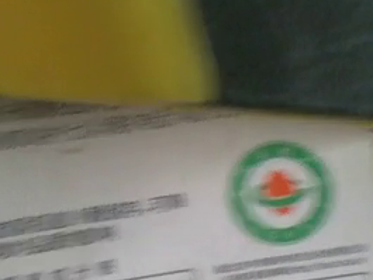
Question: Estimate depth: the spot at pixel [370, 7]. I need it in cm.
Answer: 4.9 cm

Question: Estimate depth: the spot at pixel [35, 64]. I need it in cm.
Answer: 5.3 cm

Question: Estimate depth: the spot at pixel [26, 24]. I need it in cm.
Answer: 5.2 cm

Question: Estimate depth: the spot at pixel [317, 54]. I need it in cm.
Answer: 4.8 cm

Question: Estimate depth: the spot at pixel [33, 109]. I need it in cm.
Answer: 6.5 cm

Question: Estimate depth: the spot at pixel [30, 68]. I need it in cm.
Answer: 5.3 cm

